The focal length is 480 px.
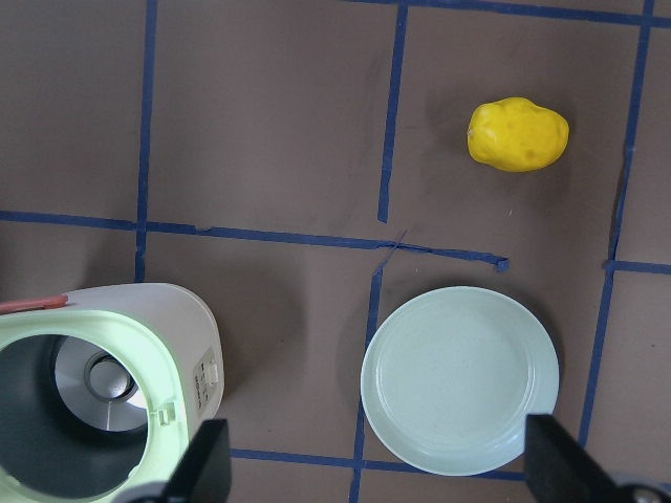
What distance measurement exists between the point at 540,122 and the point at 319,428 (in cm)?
37.9

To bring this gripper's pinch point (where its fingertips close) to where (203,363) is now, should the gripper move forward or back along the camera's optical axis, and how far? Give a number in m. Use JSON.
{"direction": "forward", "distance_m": 0.260}

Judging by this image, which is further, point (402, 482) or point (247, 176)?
point (402, 482)

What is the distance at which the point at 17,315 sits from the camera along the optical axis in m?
0.342

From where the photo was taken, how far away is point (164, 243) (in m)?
0.500

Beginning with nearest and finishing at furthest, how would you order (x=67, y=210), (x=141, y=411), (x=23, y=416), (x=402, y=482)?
(x=23, y=416)
(x=141, y=411)
(x=67, y=210)
(x=402, y=482)

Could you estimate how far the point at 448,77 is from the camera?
47.7 centimetres

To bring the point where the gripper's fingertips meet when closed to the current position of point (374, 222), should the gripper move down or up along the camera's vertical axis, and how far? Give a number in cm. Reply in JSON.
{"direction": "up", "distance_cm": 8.6}

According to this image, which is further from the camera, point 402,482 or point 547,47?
point 402,482

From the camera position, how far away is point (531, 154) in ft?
1.434

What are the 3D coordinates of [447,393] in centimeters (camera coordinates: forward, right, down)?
(51.0, 11.1, 15.3)

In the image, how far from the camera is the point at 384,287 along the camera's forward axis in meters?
0.504

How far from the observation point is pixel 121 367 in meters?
0.450

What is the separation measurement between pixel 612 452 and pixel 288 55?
0.540 metres

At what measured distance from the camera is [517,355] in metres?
0.504

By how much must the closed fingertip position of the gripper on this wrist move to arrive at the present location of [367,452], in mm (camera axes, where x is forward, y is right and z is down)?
(366, 17, 162)

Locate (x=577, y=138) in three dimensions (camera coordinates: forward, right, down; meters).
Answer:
(0.482, 0.235, -0.109)

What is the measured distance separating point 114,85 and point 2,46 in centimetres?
11.8

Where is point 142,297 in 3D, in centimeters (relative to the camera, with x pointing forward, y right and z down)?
(41.4, -17.1, 4.2)

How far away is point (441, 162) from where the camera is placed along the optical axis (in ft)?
1.598

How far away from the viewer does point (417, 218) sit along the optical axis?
49.4 centimetres

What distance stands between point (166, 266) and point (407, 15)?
349 mm

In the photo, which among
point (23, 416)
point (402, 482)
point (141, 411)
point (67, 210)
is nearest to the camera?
point (23, 416)

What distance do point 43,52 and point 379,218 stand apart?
37.2 centimetres

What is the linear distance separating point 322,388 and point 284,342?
0.064 metres

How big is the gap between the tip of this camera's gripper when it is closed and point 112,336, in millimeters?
241

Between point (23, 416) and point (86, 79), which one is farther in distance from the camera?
point (86, 79)
